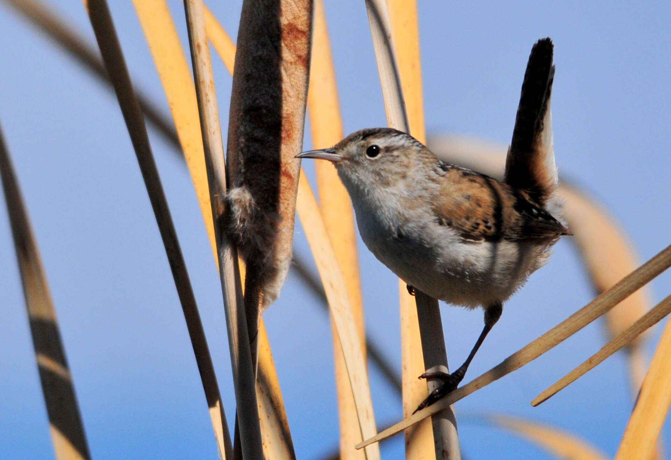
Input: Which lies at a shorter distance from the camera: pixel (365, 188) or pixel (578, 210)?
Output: Going with pixel (365, 188).
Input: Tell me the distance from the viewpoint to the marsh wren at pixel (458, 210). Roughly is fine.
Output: Its depth is about 239 mm.
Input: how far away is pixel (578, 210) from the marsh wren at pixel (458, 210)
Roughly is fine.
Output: approx 72 mm
